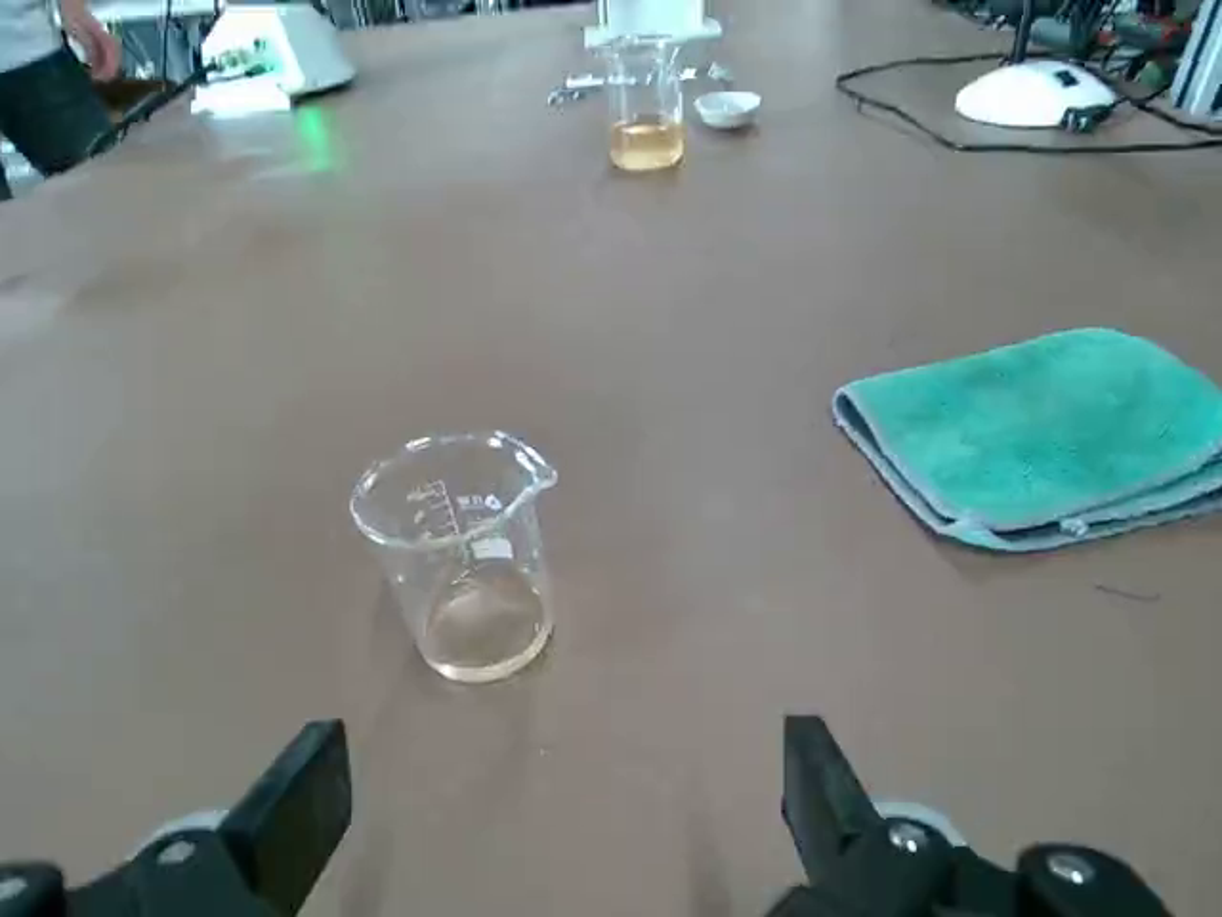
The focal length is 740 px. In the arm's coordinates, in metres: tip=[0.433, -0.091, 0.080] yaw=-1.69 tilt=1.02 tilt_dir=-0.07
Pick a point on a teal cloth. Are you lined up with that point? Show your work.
Teal cloth: pixel (1039, 436)
Spot straight below the gripper: (607, 886)
Gap right in the image ~ 0.188 m
Gap up in the image ~ 0.168 m
Image right, in the arm's axes = (cos(yaw), sin(yaw)) = (cos(-1.69), sin(-1.69)) = (-0.119, -0.993)
Image up, in the arm's axes = (-sin(yaw), cos(yaw)) = (0.993, -0.119)
Move = gap right * image right + gap up * image up = 0.188 * (-0.119, -0.993) + 0.168 * (0.993, -0.119) = (0.144, -0.207) m
Goal = tip + move = (0.433, -0.091) + (0.144, -0.207) = (0.577, -0.298) m
Length of the move = sqrt(0.144**2 + (-0.207)**2) = 0.252 m
Lined up (within 0.02 m)? 0.252 >= 0.02, so no
